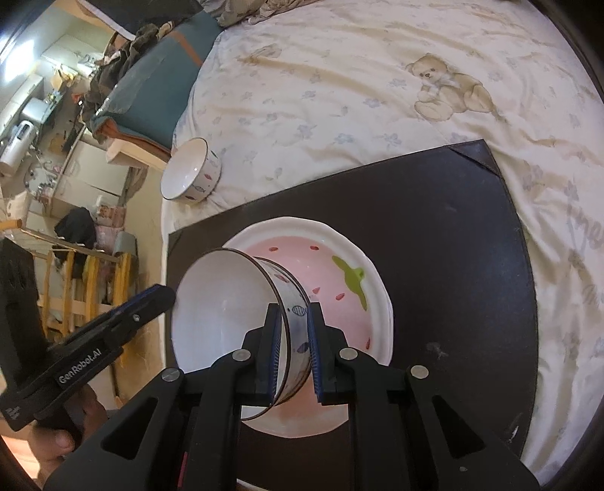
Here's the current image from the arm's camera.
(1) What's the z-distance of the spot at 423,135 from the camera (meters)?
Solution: 0.203 meters.
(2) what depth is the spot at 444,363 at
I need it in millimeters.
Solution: 148 millimeters.
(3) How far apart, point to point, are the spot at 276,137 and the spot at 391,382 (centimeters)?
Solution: 32.4 centimeters.
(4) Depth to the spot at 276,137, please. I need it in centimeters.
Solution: 30.6 centimeters.
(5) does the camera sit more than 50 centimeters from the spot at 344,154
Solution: No.
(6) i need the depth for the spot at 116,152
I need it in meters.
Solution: 0.649 meters.
